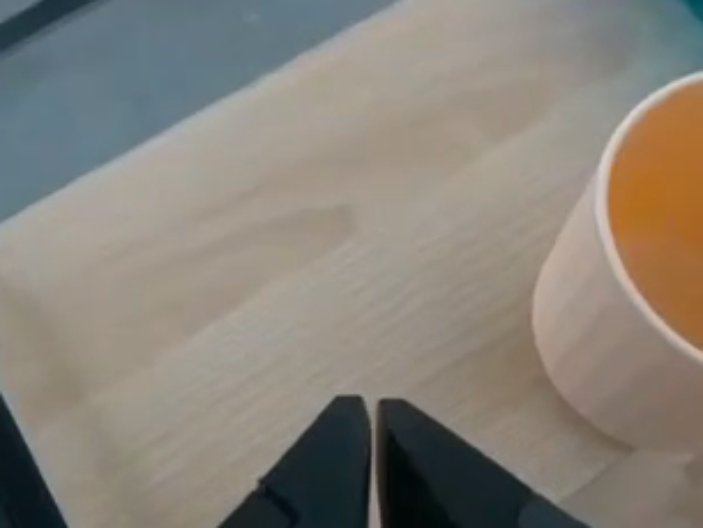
Depth of point (x=104, y=104) from the viewer?
A: 0.69 m B: 0.32 m C: 1.45 m D: 3.07 m
Answer:
C
From where the camera stands, is point (x=688, y=526) or point (x=402, y=185) closer?
A: point (x=402, y=185) B: point (x=688, y=526)
Answer:
A
what is distance of point (x=337, y=102) to the camera
A: 0.57 m B: 0.30 m
Answer:
B
how much deeper in the frame is point (x=565, y=307) than point (x=427, y=471)
A: 0.07 m B: 0.14 m C: 0.03 m D: 0.01 m
Answer:
B
how far apart point (x=104, y=104) and point (x=402, y=185)
A: 1.87 m B: 1.30 m
Answer:
B
please estimate depth for point (x=88, y=464)
A: 0.11 m B: 0.24 m
Answer:
B
